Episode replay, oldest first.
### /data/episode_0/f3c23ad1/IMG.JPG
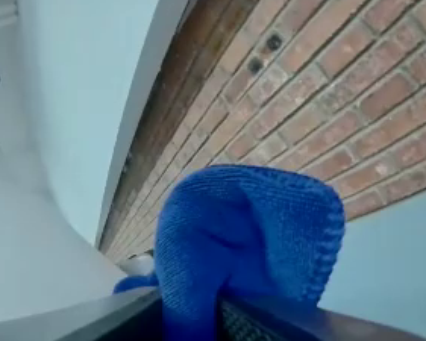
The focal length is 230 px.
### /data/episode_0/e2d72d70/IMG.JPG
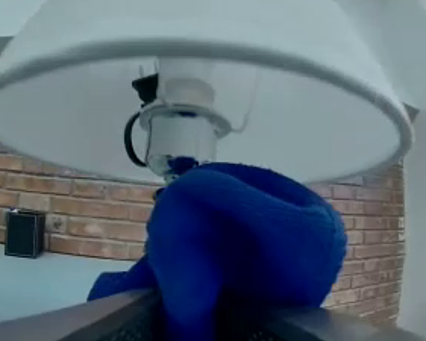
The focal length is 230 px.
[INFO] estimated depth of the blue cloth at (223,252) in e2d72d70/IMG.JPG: 98 mm
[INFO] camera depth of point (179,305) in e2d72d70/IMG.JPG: 89 mm
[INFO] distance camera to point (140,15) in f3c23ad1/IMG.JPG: 496 mm
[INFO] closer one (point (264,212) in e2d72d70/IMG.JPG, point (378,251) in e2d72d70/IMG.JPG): point (264,212) in e2d72d70/IMG.JPG
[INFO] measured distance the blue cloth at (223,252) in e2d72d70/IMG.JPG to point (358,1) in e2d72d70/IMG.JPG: 1484 mm
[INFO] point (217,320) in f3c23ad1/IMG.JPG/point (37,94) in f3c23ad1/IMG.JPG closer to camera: point (217,320) in f3c23ad1/IMG.JPG
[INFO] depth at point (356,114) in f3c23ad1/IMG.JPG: 436 mm
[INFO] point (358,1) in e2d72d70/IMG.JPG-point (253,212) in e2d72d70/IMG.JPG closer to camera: point (253,212) in e2d72d70/IMG.JPG
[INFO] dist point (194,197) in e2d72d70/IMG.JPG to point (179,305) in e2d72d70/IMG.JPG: 48 mm
